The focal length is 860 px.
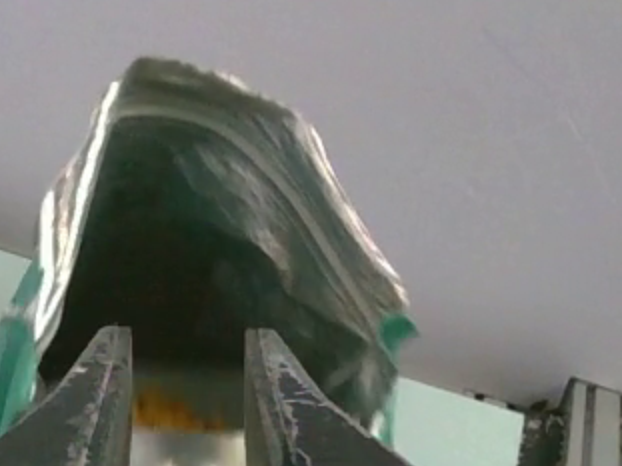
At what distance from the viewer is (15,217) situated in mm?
961

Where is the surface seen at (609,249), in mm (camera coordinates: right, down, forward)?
(254, 14, 781)

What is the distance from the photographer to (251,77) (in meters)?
0.813

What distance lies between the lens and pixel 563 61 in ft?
2.396

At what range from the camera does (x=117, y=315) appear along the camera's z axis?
0.162 meters

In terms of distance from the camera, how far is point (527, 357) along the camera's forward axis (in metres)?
0.845

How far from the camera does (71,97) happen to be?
0.878m

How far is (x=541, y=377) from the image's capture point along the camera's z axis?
2.784ft

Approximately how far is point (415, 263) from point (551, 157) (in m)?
0.160

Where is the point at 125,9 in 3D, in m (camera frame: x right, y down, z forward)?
(-0.182, -0.217, 0.821)

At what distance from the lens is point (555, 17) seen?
71.9 cm

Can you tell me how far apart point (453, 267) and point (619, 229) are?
5.76 inches

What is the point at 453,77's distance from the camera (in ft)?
2.492

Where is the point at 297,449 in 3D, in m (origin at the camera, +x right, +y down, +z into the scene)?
(-0.002, 0.023, 0.093)
